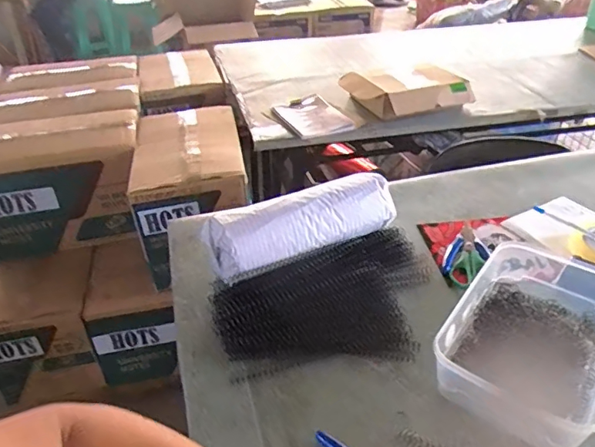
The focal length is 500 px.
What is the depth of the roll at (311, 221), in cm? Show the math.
Endpoints: (210, 252), (389, 191)
Actual size ≈ 25.2 cm
Apparent size = √((389 − 210)² + (252 − 191)²) = 189 px
Depth = focal length × actual size ÷ apparent size = 500 × 25.2 ÷ 189 = 66.7 cm
